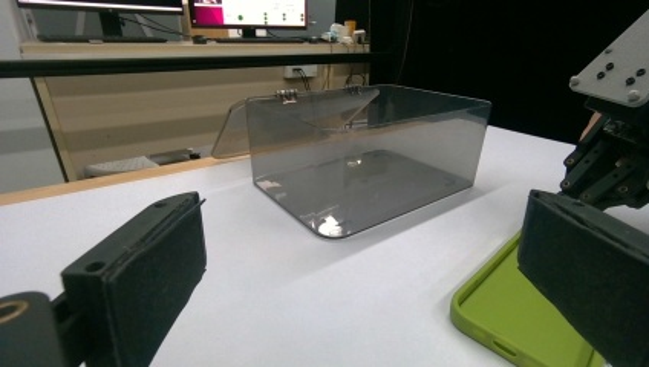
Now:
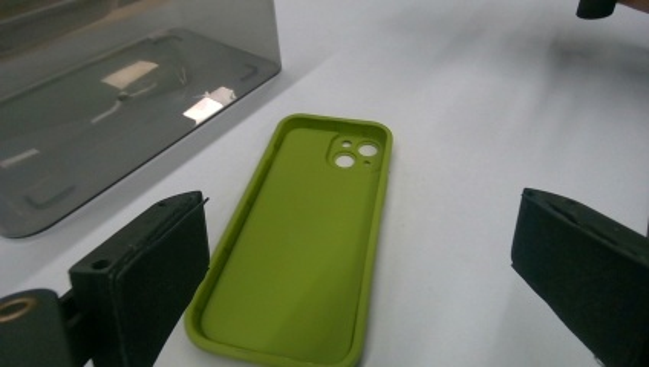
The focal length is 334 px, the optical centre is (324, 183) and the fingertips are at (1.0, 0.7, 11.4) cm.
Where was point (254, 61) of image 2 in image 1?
[451, 177]
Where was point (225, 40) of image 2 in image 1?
[426, 161]
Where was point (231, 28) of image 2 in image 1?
[436, 154]
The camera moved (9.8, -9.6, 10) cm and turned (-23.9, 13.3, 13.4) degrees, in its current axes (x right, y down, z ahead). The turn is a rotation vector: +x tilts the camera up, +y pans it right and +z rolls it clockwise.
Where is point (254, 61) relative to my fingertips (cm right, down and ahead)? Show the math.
Match in image 1: (451, 177)
Lens distortion: small
Without the rotation = (451, 177) rotated by (23.9, -13.3, -13.4) degrees = (355, 10)
Parallax in x = 355 - 254 = 101 px
Pixels from centre = 355 - 324 = 31 px
Depth = (focal length · move right - pixels from centre · move ahead) / parallax = (334 · 9.8 - 31 · 10) / 101 = (3273.2 - 310) / 101 = 2963.2 / 101 = 29.3 cm
Right of the camera = (x - centre x) · depth / focal length = (254 - 324) · 29.3 / 334 = -6.1 cm
Down from the camera = (y - centre y) · depth / focal length = (61 - 183) · 29.3 / 334 = -10.7 cm
Offset = (right, down, depth) - fingertips = (-6.1, -10.7, 29.3) - (1.0, 0.7, 11.4) = (-7.1, -11.4, 17.9) cm
Between the fingers? no
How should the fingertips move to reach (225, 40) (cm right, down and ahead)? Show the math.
Match in image 1: (426, 161)
Lens distortion: small
Without the rotation = (426, 161) rotated by (23.9, -13.3, -13.4) degrees = (327, -4)
Parallax in x = 327 - 225 = 102 px
Pixels from centre = 327 - 324 = 3 px
Depth = (focal length · move right - pixels from centre · move ahead) / parallax = (334 · 9.8 - 3 · 10) / 102 = (3273.2 - 30) / 102 = 3243.2 / 102 = 31.8 cm
Right of the camera ≈ -9.5 cm
Down from the camera ≈ -13.8 cm
Offset = (right, down, depth) - fingertips = (-9.5, -13.8, 31.8) - (1.0, 0.7, 11.4) = (-10.5, -14.5, 20.4) cm
Between the fingers? no
